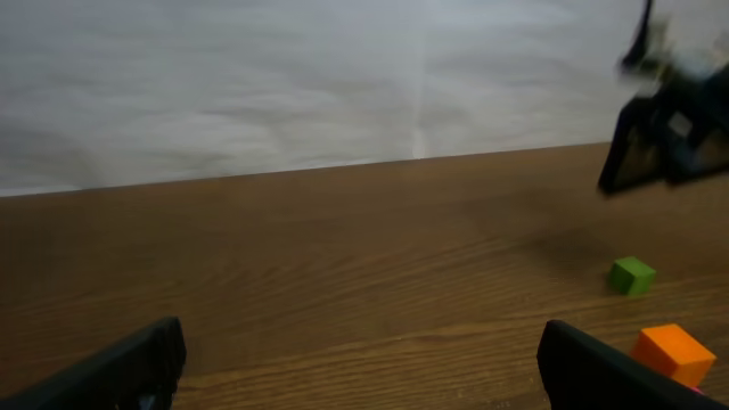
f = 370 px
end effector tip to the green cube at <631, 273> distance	375 millimetres
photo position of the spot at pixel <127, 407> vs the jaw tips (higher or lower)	lower
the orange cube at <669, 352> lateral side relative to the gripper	right
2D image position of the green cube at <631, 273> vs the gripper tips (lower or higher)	higher
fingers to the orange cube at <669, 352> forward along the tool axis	97 millimetres
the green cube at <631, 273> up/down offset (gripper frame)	down: 144 millimetres
